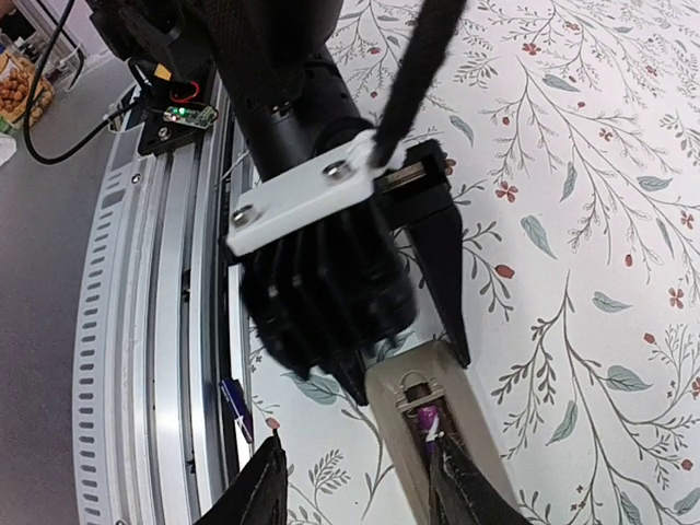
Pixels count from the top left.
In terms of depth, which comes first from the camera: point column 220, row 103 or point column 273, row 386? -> Point column 273, row 386
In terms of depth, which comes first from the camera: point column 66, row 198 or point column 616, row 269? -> Point column 616, row 269
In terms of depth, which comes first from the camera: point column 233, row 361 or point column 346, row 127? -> Point column 346, row 127
